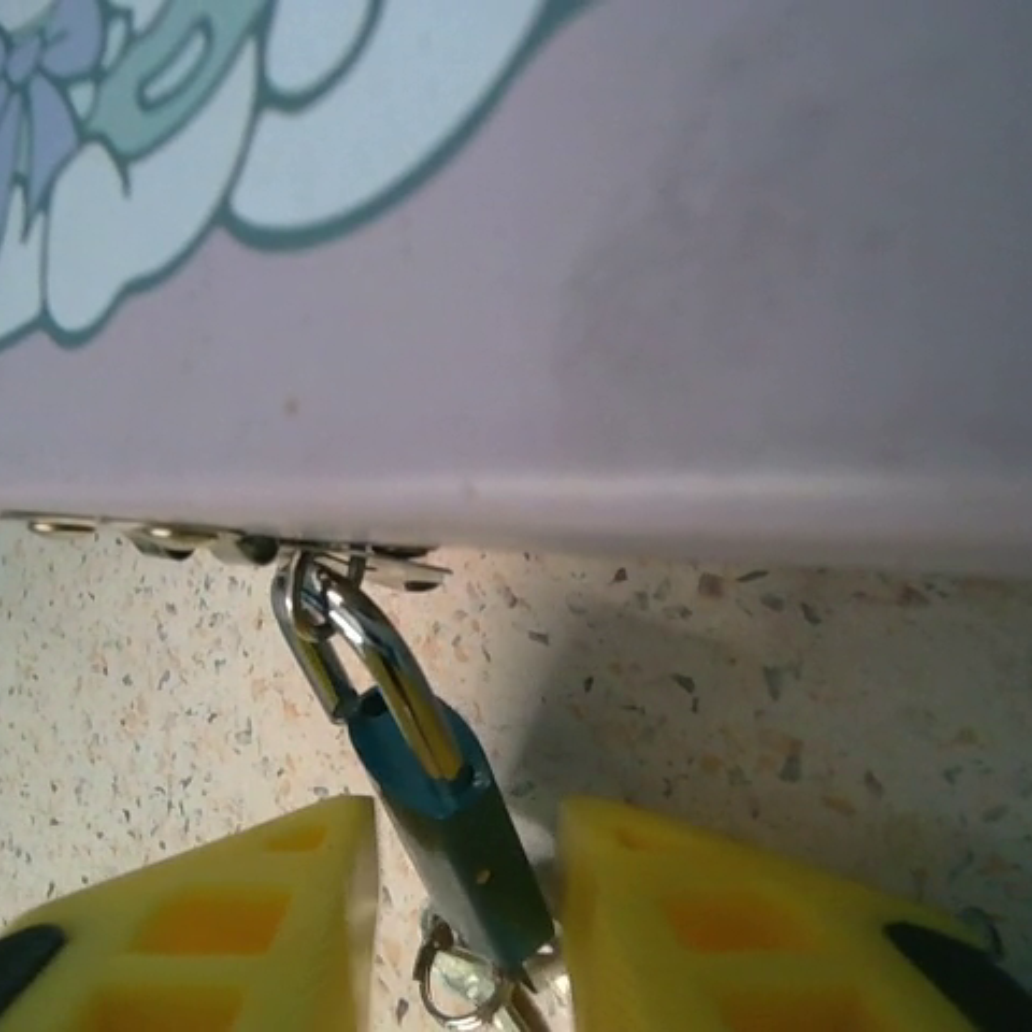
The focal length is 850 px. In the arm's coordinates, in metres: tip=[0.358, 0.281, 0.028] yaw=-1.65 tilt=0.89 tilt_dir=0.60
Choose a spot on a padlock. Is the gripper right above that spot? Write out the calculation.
Padlock: pixel (448, 826)
Spot straight below the gripper: (467, 837)
Error right in the image ≈ 0.007 m, after correcting for the viewing angle (in raw pixels, the point is left of the landing spot)
Error up in the image ≈ 0.004 m
Image right, in the arm's axes = (cos(yaw), sin(yaw)) = (cos(-1.65), sin(-1.65)) = (-0.079, -0.997)
Image up, in the arm's axes = (-sin(yaw), cos(yaw)) = (0.997, -0.079)
Move = error right × image right + error up × image up = 0.007 × (-0.079, -0.997) + 0.004 × (0.997, -0.079) = (0.003, -0.007) m
Goal = tip + move = (0.358, 0.281) + (0.003, -0.007) = (0.361, 0.274) m
Length of the move = √(0.003² + (-0.007)²) = 0.008 m
Lined up (within 0.02 m)? 0.008 < 0.02, so yes
